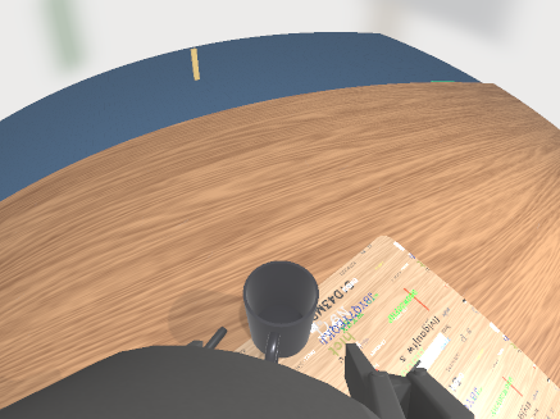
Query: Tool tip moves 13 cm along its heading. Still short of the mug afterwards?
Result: Yes
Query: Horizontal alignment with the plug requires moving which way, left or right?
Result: Left
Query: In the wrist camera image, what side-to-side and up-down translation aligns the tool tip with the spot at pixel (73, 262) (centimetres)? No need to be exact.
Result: Left 34 cm / up 4 cm
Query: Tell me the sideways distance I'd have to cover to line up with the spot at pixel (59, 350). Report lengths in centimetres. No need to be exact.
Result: Left 30 cm
